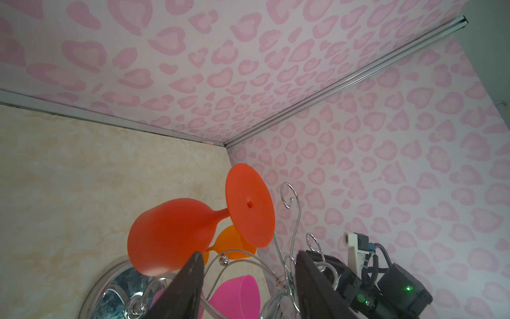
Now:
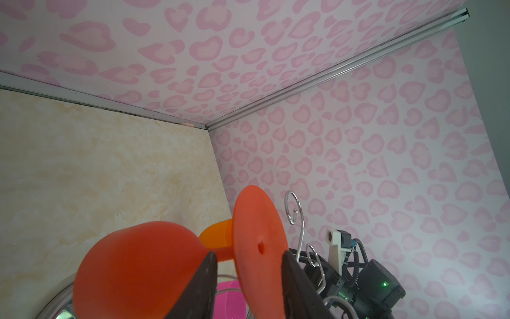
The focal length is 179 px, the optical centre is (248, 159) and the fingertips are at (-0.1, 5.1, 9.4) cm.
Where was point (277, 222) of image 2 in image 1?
[263, 189]
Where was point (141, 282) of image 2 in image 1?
[171, 235]
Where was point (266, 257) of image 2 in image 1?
[253, 211]
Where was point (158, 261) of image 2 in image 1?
[182, 222]
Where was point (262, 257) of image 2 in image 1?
[251, 210]
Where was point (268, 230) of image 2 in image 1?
[256, 193]
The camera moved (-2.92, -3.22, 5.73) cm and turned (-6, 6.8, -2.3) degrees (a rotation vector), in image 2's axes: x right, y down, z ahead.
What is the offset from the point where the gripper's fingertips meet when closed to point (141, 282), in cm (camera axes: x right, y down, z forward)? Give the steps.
Match in image 1: (171, 235)
Lens distortion: small
With the camera's turn undone = (171, 235) rotated by (6, -6.8, 2.3) degrees = (145, 214)
Shift in y = 214 - 282 = -68 px
Pixels from centre = 214 - 159 = 55 px
Depth = (focal length * move down - pixels from centre * move ahead) / shift = (179 * (-3.22) - 55 * 5.73) / (-68) = (-576.38 - 315.15) / (-68) = -891.53 / (-68) = 13.1 cm
Right of the camera ≈ -7.8 cm
Down from the camera ≈ 8.4 cm
Offset = (right, down, depth) - fingertips = (-7.8, 8.4, 13.1) - (-0.1, 5.1, 9.4) = (-7.7, 3.3, 3.7) cm
Would closing now pinch that exact spot? no
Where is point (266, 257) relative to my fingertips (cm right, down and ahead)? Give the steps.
Match in image 1: (253, 211)
Lens distortion: small
With the camera's turn undone = (253, 211) rotated by (6, -6.8, 2.3) degrees = (230, 191)
Shift in y = 191 - 257 = -66 px
Pixels from centre = 191 - 159 = 32 px
Depth = (focal length * move down - pixels from centre * move ahead) / shift = (179 * (-3.22) - 32 * 5.73) / (-66) = (-576.38 - 183.36) / (-66) = -759.74 / (-66) = 11.5 cm
Right of the camera ≈ 1.1 cm
Down from the camera ≈ 5.9 cm
Offset = (right, down, depth) - fingertips = (1.1, 5.9, 11.5) - (-0.1, 5.1, 9.4) = (1.2, 0.8, 2.1) cm
Would closing now pinch that exact spot? maybe
